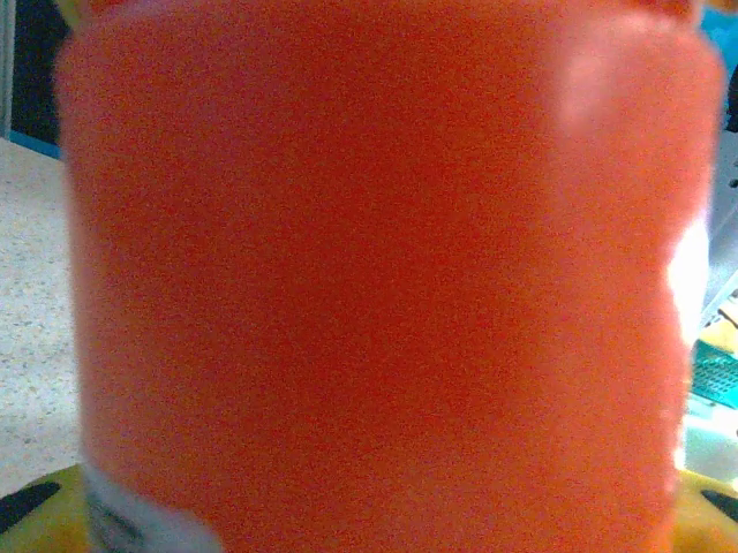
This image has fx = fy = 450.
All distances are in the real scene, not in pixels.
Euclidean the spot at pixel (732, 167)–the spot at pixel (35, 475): 48.4cm
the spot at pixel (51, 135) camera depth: 63.2cm
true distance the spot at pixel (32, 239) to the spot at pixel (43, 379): 19.1cm
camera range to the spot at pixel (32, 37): 57.5cm
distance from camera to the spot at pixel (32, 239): 43.7cm
